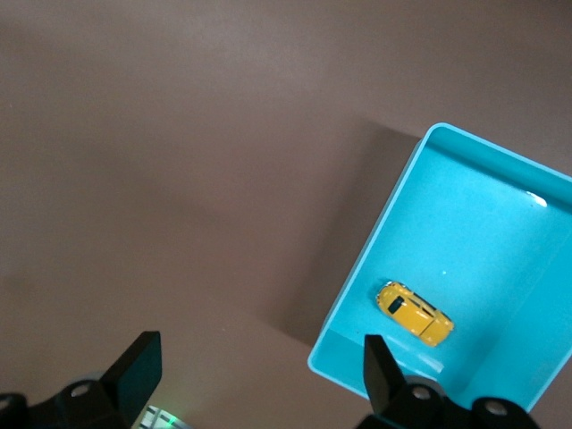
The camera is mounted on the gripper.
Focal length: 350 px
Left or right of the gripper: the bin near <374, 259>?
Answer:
Right
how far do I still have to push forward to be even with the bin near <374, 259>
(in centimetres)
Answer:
32.1 centimeters
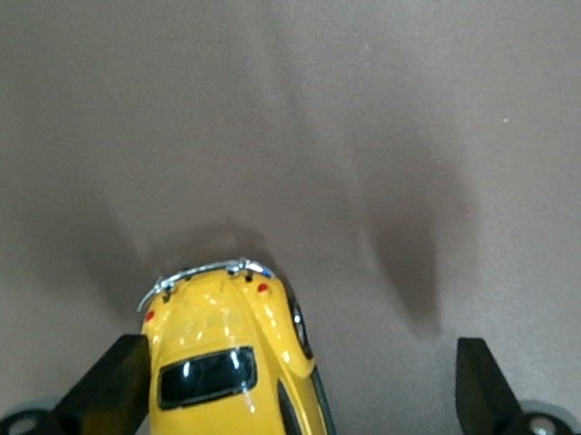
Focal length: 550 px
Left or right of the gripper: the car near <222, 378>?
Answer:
Left
